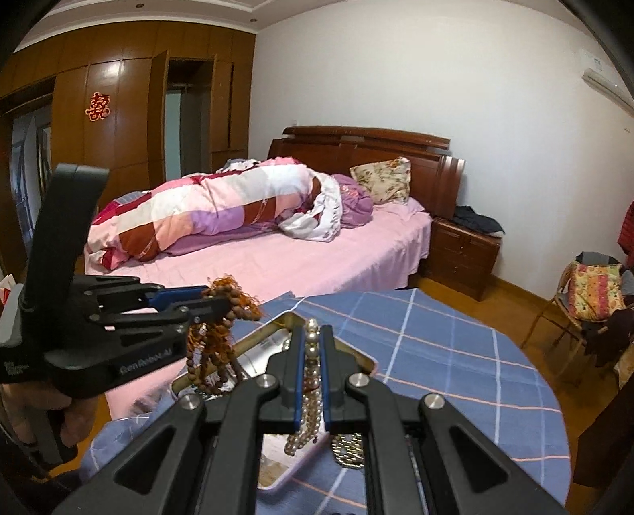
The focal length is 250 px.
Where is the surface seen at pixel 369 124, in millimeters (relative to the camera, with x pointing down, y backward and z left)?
(-1246, -2023, -495)

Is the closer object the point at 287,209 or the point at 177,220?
the point at 177,220

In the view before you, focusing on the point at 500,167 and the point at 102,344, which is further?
the point at 500,167

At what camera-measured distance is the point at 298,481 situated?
0.17m

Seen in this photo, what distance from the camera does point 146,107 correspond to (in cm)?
184.0

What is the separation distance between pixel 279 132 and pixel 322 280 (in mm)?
2535

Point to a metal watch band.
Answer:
(348, 449)

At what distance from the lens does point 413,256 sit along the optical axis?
4.626 feet

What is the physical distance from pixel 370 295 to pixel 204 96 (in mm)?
3238

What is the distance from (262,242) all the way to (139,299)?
2.908 ft

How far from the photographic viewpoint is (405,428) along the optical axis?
0.06 metres

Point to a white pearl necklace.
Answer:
[308, 414]

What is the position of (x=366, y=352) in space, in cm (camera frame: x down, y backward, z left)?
(13.8, -33.7, -7.3)

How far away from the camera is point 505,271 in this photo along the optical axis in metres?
1.64

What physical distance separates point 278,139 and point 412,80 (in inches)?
63.27

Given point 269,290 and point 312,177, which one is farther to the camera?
point 312,177

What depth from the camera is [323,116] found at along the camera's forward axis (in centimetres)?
228.9

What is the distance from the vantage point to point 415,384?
0.927 feet

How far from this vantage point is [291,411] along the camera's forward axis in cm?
6.8
